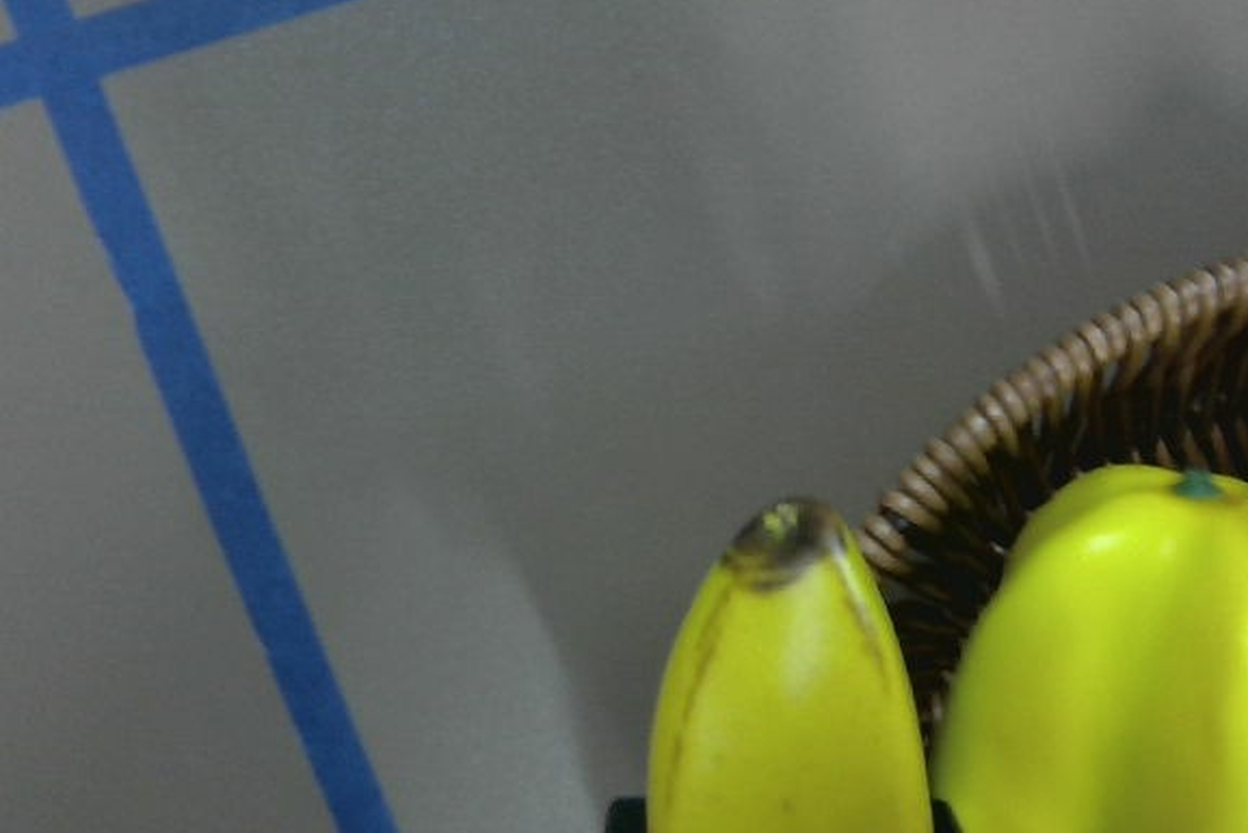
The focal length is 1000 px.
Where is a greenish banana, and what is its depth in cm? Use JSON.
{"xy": [786, 719], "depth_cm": 12.0}
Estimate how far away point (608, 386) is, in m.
0.184
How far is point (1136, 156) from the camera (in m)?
0.194
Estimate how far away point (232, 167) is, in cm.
17.2
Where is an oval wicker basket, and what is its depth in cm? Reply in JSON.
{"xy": [1207, 373], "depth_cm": 16.9}
